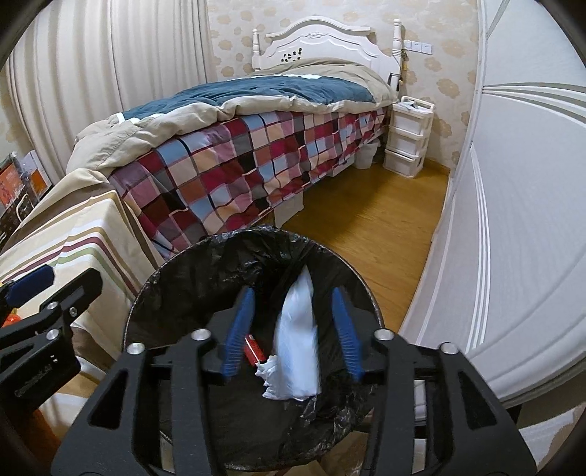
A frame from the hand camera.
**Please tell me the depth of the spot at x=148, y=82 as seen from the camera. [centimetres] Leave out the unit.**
136.7

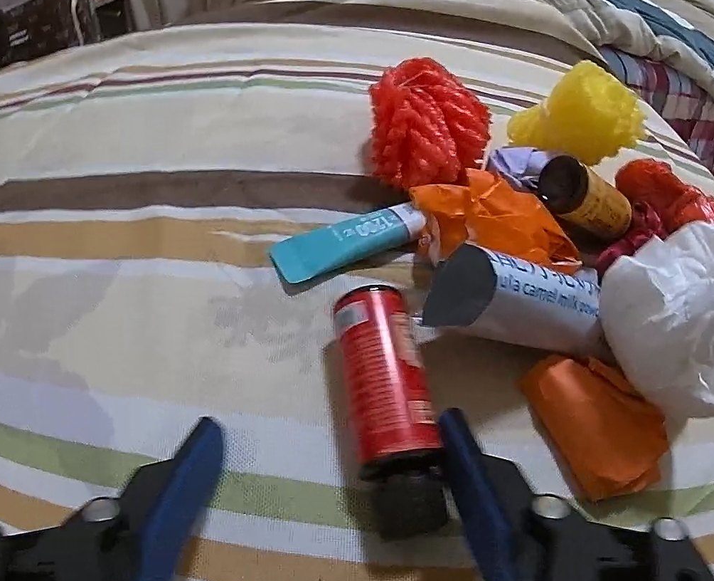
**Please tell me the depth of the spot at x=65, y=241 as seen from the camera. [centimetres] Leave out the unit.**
16.1

